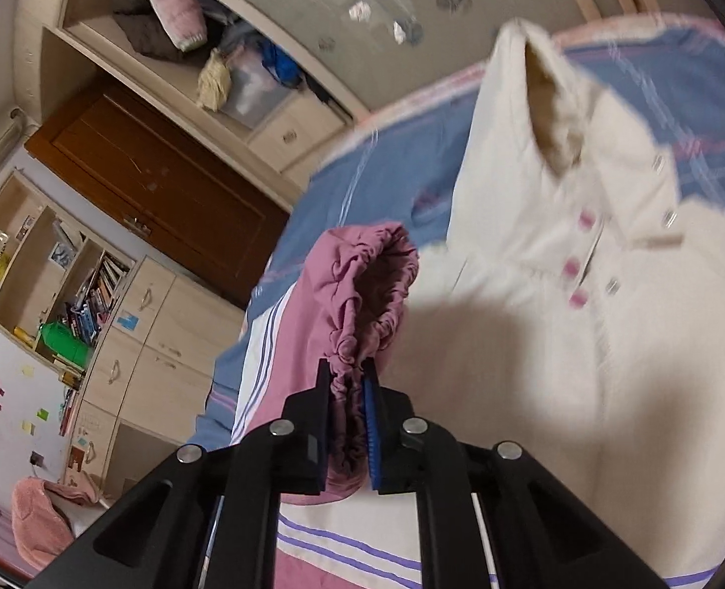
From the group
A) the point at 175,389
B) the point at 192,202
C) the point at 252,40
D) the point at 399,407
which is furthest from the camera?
the point at 192,202

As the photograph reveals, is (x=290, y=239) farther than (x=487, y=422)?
Yes

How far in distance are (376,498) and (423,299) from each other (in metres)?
0.19

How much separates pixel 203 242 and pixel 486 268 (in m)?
1.85

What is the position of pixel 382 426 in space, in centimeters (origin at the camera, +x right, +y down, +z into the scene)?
(0.6, 4.0, 8.7)

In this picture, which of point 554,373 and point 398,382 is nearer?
point 554,373

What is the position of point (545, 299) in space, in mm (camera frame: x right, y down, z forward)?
(160, 5, 233)

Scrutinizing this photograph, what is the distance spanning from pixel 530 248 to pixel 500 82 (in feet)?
0.61

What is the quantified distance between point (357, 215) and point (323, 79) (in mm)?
560

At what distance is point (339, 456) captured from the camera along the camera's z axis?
0.10 meters

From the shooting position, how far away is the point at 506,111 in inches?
9.49

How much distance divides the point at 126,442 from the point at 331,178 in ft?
4.80

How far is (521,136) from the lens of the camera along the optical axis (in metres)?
0.23

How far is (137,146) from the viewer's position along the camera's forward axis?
1.41 m

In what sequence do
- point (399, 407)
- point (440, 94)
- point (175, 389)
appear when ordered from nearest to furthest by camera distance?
point (399, 407), point (440, 94), point (175, 389)

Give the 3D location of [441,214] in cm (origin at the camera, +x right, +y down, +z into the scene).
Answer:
(9.9, -9.9, 36.6)

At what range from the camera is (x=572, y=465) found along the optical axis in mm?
158

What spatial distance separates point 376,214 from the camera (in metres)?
0.49

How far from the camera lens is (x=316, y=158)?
1.14 meters

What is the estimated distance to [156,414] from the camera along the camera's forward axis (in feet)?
3.73

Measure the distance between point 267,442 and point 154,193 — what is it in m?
2.00

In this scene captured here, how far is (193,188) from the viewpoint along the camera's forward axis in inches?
67.21

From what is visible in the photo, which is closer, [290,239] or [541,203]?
[541,203]
